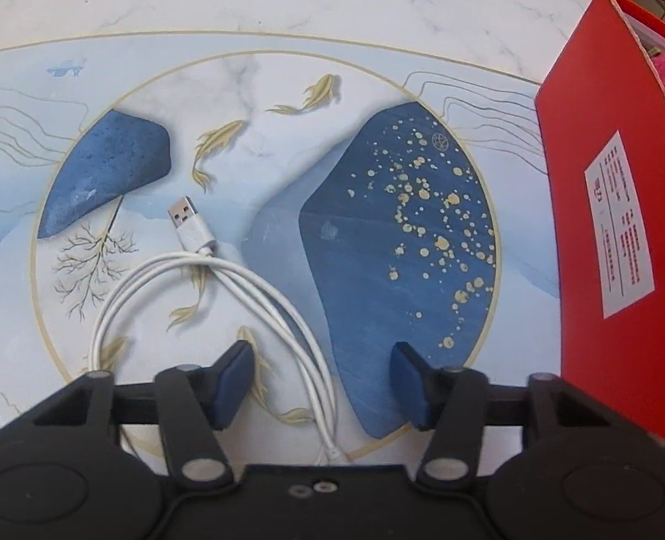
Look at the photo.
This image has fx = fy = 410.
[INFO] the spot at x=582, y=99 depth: 18.3 cm
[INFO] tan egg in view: no
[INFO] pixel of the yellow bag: yellow bag not visible
